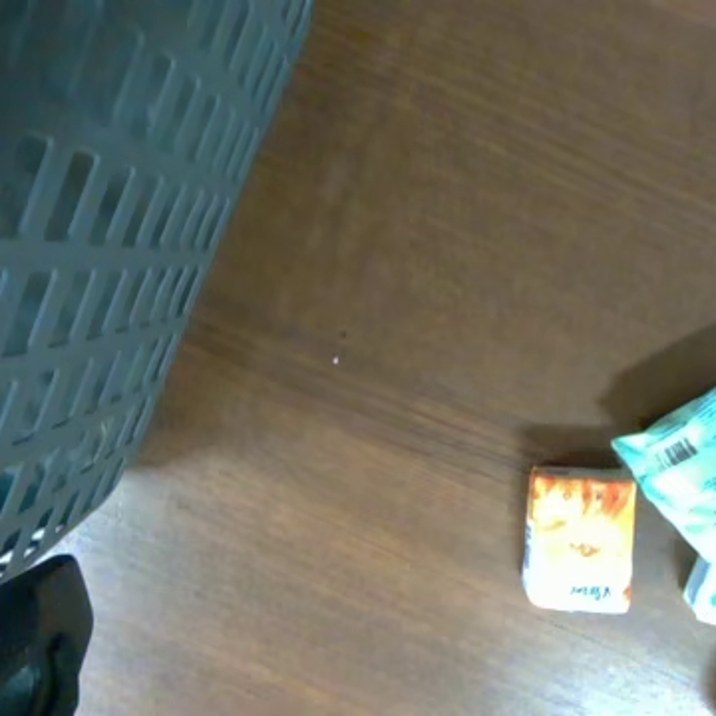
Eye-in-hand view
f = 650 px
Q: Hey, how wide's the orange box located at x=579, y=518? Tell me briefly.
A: About 5.7 centimetres across.
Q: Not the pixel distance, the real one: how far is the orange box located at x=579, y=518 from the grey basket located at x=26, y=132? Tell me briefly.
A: Around 29.7 centimetres.
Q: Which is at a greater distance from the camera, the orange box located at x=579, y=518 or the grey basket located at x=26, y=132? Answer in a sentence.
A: That would be the orange box.
